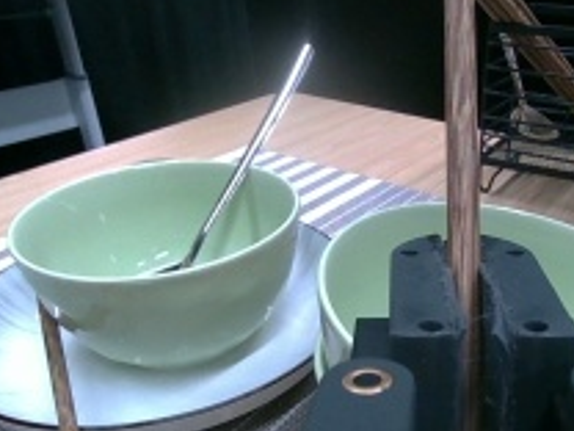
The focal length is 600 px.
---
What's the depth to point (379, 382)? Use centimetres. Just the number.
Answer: 7.0
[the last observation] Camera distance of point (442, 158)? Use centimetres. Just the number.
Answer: 51.7
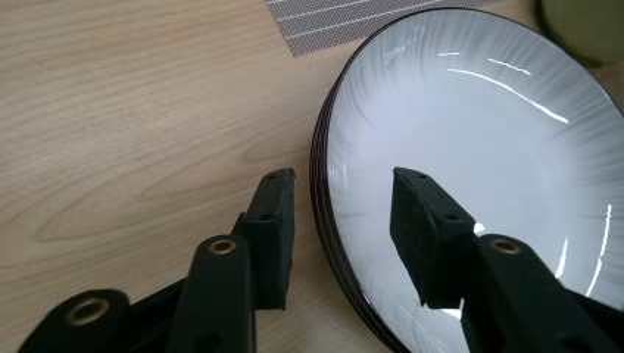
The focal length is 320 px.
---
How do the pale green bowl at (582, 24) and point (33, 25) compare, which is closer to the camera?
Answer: point (33, 25)
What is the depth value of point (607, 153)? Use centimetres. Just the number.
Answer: 17.7
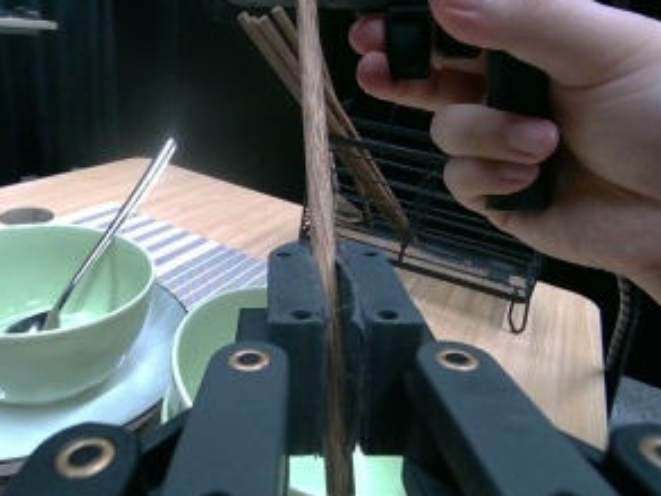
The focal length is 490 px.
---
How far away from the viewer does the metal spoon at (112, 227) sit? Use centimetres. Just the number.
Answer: 29.7
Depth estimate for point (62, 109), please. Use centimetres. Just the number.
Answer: 215.1
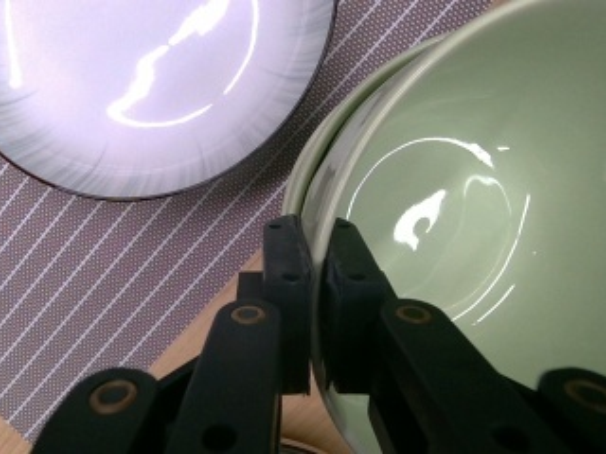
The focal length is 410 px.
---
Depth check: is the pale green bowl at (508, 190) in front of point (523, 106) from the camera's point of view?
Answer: No.
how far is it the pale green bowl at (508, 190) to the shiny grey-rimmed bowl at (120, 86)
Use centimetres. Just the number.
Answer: 18.3
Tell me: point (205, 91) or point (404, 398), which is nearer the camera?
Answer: point (404, 398)
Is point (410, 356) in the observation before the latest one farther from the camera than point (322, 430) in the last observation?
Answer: No.
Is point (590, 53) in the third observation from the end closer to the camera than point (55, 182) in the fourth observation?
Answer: No.
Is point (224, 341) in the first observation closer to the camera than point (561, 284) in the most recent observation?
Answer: No.
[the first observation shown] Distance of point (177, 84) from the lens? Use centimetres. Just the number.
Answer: 247.2
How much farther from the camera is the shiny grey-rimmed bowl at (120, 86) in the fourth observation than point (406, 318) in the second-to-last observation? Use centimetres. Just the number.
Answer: 11.2
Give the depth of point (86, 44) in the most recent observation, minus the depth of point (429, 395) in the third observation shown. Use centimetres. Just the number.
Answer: 12.2
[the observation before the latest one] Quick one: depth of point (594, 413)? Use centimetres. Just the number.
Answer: 34.8
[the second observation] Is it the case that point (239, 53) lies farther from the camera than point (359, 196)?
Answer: Yes.
